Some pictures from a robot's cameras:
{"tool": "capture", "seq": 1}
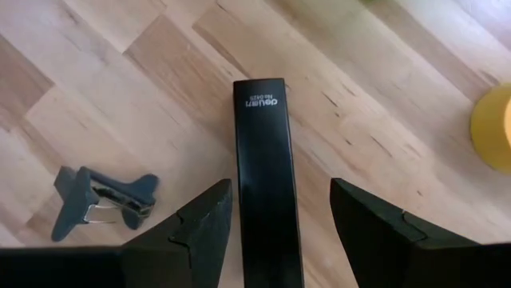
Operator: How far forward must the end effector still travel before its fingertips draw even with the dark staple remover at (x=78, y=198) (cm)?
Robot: 1.1 cm
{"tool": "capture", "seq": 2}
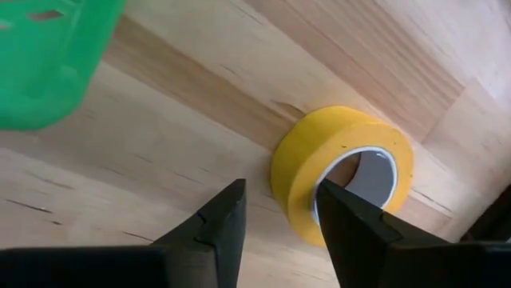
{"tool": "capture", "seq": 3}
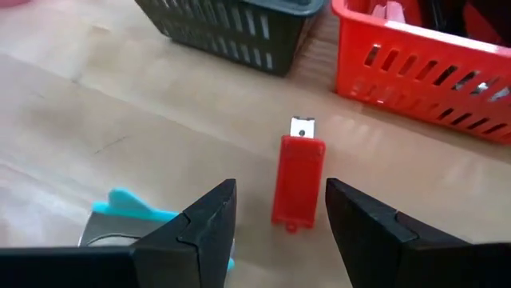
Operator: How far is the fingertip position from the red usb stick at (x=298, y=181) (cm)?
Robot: 1.2 cm
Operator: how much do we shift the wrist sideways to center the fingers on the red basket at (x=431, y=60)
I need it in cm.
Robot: Right 5.3 cm
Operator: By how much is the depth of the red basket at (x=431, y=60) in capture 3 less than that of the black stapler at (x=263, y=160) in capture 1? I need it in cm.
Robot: 3.1 cm
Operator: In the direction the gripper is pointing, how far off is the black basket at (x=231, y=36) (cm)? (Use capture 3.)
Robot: 4.6 cm
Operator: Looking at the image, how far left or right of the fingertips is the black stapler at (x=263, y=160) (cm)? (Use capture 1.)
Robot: Left 0.9 cm
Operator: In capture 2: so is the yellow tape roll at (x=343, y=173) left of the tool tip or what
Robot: Nope
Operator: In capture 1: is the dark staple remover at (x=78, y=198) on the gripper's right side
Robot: Nope
